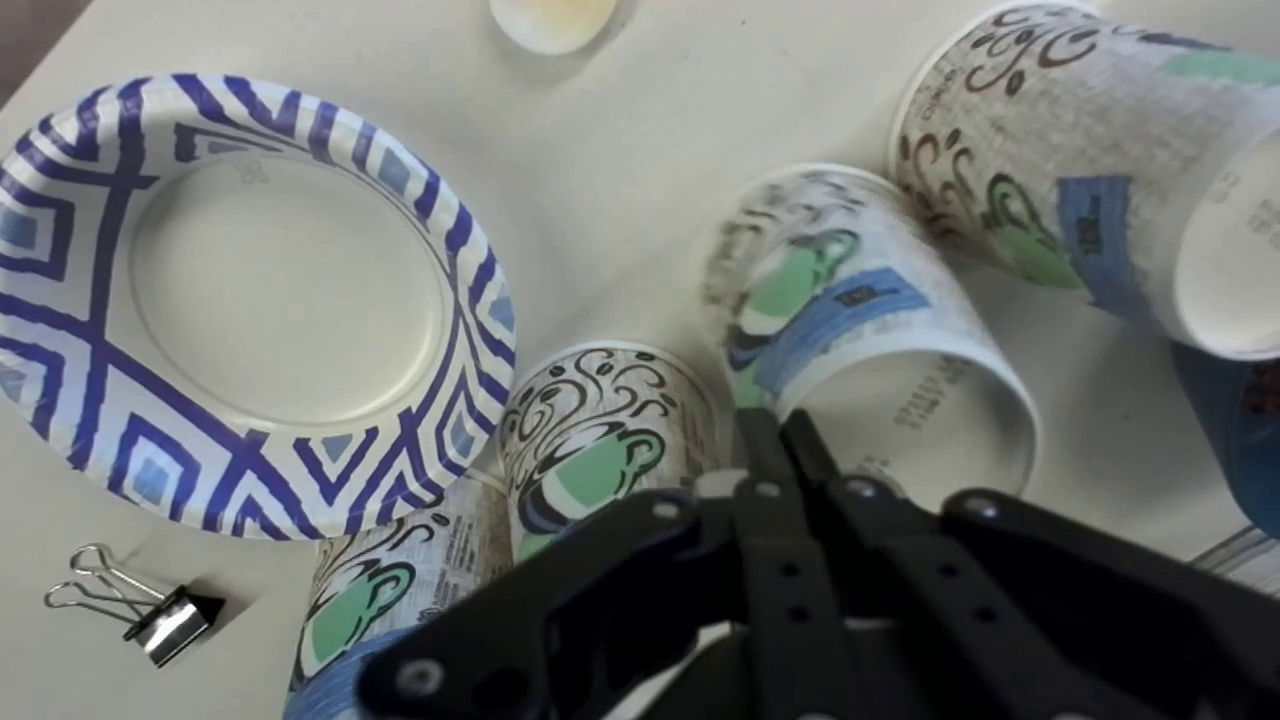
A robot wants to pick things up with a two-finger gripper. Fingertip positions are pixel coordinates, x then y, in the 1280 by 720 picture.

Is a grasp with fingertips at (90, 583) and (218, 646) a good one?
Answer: Yes

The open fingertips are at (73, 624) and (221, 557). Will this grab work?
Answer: No

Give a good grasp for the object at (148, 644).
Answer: [[101, 586], [237, 630]]

